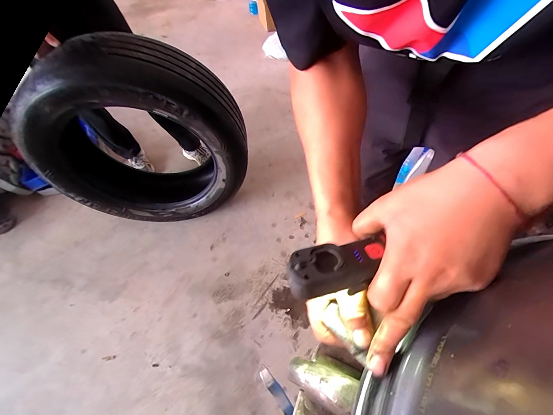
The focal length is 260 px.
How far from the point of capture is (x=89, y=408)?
84.3cm

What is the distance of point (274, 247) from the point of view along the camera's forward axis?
3.687 ft

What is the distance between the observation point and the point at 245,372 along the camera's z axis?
86.8 centimetres

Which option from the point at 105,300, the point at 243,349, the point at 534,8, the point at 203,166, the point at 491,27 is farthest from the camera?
the point at 203,166

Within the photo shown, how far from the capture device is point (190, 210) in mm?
1135

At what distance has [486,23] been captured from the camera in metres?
0.220

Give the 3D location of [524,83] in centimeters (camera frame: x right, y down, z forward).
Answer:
(35.3, -17.7, 37.5)

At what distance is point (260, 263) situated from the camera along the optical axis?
108.8cm

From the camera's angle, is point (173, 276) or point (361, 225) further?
point (173, 276)

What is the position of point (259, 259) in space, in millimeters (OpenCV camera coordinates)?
(-72, 218, 1097)

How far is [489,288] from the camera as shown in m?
0.190

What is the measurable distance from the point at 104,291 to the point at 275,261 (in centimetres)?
70.8

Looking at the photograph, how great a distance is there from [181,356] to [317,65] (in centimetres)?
98.1

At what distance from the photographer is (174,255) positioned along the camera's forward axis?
1121 millimetres

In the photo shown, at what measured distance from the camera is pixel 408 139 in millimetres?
498

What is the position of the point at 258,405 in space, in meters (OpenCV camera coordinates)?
(-0.058, 0.621, 0.821)

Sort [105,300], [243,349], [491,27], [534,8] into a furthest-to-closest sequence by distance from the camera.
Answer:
[105,300] → [243,349] → [491,27] → [534,8]

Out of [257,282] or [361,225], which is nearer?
[361,225]

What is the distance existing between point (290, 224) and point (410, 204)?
3.199 ft

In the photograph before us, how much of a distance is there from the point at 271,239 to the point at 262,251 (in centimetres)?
6.8

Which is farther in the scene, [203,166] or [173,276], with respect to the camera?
[203,166]

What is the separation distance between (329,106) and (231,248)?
0.920 m

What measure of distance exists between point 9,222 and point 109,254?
0.577m
